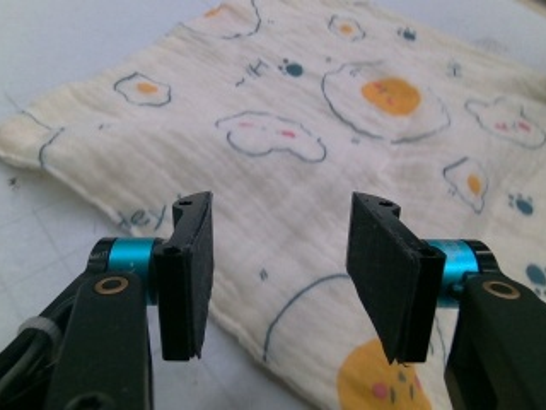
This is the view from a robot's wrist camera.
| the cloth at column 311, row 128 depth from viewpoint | 20.5 cm |
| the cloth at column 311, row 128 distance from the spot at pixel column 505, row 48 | 23.7 cm |
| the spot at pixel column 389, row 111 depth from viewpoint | 23.3 cm |
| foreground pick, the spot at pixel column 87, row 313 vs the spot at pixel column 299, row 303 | the spot at pixel column 87, row 313 |
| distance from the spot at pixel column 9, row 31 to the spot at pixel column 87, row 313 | 20.9 cm |
